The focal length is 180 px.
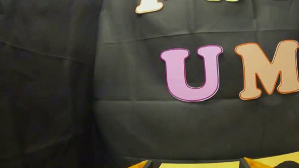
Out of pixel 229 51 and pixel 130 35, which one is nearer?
pixel 229 51

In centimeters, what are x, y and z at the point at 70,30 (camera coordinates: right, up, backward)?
(-40.7, 28.7, -80.0)

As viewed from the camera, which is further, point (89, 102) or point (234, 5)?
point (89, 102)

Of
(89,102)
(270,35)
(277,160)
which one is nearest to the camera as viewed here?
(277,160)

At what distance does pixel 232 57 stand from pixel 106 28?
0.771 meters

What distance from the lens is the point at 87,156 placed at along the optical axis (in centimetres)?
82.1

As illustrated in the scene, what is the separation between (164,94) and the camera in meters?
0.887

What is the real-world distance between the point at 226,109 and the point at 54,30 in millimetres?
872

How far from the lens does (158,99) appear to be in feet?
2.943

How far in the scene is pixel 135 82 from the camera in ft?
3.121

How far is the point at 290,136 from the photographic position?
0.621m

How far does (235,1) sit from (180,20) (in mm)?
316

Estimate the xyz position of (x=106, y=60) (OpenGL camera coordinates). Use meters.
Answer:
(-0.261, 0.153, -1.031)

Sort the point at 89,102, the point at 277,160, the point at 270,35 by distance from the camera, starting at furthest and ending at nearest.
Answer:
the point at 89,102, the point at 270,35, the point at 277,160

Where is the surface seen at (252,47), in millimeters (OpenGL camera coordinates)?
(470, 192, -714)

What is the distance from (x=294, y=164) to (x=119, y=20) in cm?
122.9

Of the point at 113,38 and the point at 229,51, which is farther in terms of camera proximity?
the point at 113,38

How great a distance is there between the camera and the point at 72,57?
82.2 centimetres

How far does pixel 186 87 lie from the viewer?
0.846 metres

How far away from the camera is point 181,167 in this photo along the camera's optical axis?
0.723m

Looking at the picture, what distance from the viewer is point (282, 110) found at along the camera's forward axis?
0.648m

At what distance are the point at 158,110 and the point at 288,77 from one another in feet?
2.177

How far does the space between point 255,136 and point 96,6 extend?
1.224 metres
